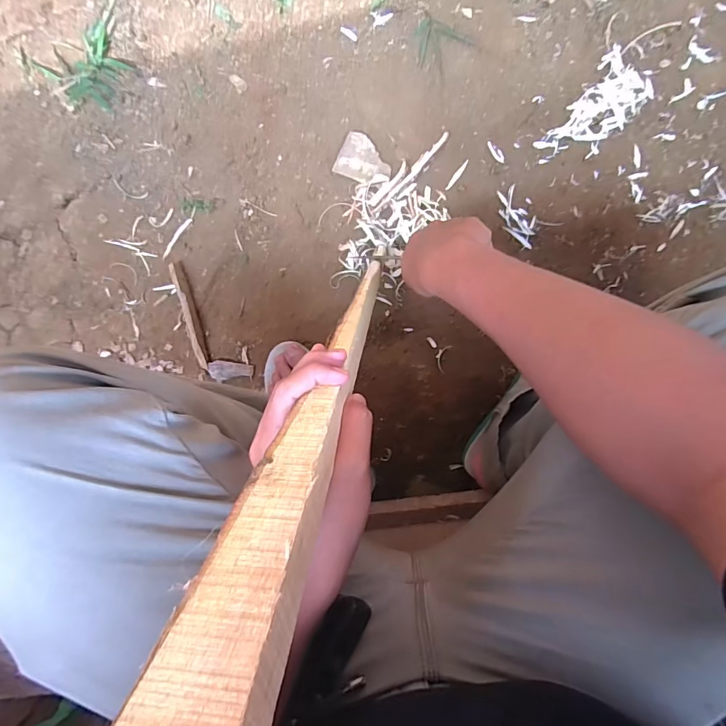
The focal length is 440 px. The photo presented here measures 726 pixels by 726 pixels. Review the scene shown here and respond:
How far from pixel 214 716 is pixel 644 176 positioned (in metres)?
0.680

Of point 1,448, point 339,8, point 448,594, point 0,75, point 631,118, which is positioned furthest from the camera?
point 0,75

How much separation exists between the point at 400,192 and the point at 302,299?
207 millimetres

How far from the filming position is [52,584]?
0.249m

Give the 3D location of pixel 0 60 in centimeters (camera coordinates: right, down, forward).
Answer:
(-56.2, -46.9, 67.7)

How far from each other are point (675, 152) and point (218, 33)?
65.1 cm

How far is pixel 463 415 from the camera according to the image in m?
0.650

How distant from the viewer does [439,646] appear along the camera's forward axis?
1.069 ft

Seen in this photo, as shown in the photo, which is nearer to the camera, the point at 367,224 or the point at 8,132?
the point at 367,224

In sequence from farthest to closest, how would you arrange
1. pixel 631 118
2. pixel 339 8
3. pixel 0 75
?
pixel 0 75
pixel 339 8
pixel 631 118

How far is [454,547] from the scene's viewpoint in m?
0.388

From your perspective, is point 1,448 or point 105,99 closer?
point 1,448

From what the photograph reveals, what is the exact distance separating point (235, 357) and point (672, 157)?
659 mm

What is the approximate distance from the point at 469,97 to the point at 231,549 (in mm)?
613

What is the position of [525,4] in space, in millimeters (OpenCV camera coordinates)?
(225, -495, 605)

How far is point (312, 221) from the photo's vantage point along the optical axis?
0.636 metres

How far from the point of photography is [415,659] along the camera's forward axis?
324 millimetres

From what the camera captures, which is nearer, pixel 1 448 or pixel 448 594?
pixel 1 448

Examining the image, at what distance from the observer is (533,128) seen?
56.8cm

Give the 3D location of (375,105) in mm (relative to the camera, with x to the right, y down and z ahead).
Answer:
(17, -355, 603)

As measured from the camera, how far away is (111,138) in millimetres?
685

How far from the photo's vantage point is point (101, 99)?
0.685 m

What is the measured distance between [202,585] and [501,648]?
24.2 centimetres
